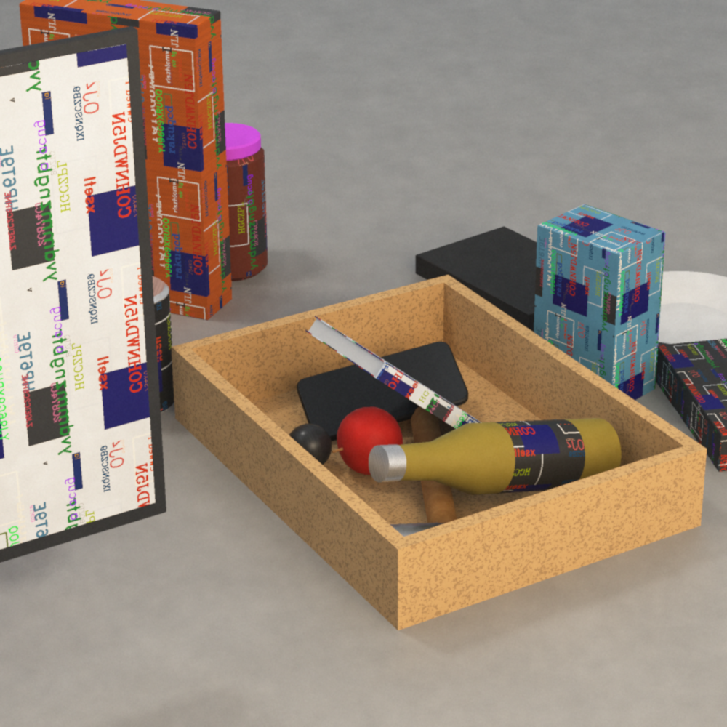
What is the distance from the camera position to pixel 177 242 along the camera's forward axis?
2075 millimetres

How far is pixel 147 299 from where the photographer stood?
4.785 ft

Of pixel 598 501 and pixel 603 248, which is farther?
pixel 603 248

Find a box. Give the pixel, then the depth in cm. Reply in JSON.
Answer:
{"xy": [602, 294], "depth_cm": 187.6}

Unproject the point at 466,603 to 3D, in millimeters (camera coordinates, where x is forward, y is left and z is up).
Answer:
(1640, -82, -191)

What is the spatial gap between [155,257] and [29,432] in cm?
66.3

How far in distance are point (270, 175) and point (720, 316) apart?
61.6cm

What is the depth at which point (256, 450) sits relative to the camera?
177.1 cm

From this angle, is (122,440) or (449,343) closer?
(122,440)

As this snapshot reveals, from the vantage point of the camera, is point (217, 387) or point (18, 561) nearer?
point (18, 561)

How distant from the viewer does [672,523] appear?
1728 millimetres

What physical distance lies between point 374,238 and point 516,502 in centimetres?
69.8

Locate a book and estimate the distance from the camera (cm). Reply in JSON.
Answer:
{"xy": [390, 375], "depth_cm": 170.9}

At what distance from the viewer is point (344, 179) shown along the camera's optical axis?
2433 millimetres

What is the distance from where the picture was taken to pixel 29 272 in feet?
4.59

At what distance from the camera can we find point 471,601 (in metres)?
1.64

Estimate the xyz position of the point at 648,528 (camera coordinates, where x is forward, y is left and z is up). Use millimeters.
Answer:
(1715, -237, -137)

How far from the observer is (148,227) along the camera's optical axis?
56.51 inches

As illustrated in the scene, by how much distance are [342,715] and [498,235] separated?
833mm
